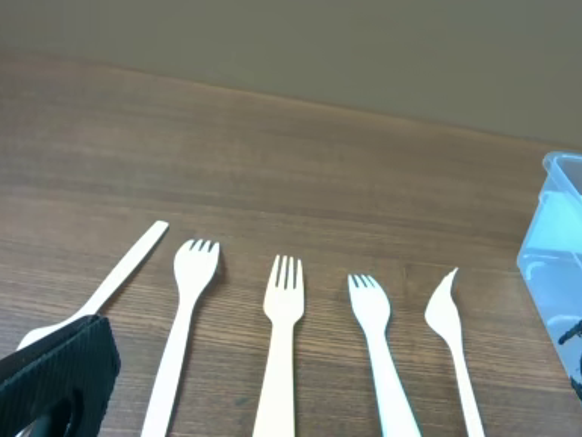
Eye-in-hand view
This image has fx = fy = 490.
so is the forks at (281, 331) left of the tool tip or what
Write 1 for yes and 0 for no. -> 1
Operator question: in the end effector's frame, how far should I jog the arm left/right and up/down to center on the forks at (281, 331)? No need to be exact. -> Left: 4 centimeters, then down: 15 centimeters.
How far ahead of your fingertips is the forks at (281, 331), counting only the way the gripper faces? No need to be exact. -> About 16 centimeters.
